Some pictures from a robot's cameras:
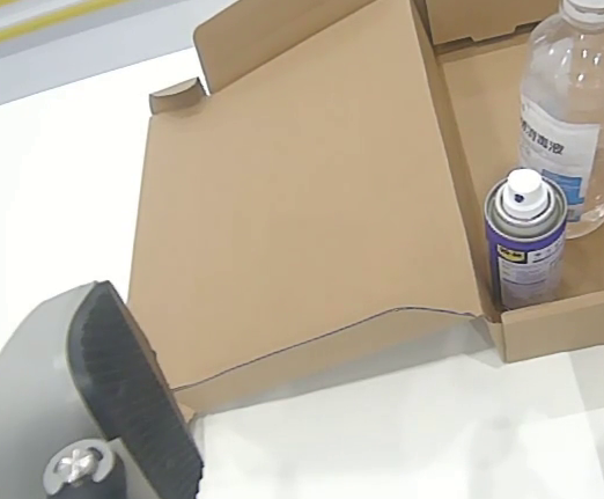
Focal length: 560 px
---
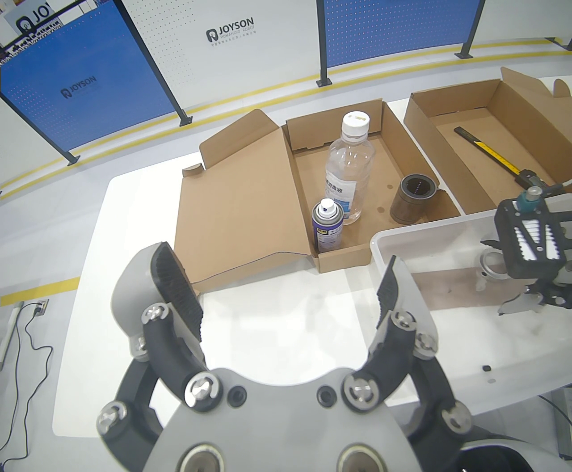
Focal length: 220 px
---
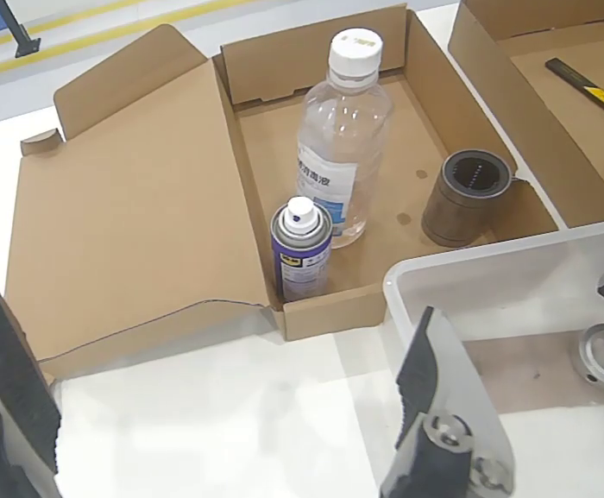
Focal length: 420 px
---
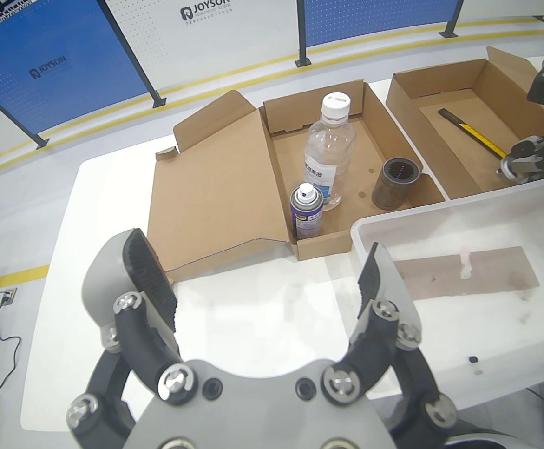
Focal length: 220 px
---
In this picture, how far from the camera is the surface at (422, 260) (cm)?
about 33.4 cm

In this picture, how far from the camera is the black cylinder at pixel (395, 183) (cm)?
about 32.4 cm

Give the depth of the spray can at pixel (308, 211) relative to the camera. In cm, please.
about 29.3 cm

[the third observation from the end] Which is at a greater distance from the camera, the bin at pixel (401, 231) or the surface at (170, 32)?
the surface at (170, 32)

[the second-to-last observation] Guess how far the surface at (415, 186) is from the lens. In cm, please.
about 44.1 cm

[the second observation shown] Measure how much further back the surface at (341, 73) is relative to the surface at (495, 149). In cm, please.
about 171.6 cm

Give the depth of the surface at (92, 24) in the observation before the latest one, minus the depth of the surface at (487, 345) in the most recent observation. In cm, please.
188.0 cm

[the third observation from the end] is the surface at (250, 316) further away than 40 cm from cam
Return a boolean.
false

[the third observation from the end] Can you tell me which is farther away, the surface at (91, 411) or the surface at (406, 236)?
the surface at (91, 411)

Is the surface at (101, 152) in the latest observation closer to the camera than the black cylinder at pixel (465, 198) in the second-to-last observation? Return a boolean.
false

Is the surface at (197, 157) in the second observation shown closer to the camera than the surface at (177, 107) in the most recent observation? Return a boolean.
true

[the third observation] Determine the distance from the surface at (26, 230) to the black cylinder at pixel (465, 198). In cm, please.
about 42.6 cm

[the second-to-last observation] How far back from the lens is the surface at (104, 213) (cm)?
about 39.3 cm

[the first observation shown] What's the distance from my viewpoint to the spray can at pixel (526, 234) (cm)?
about 27.3 cm

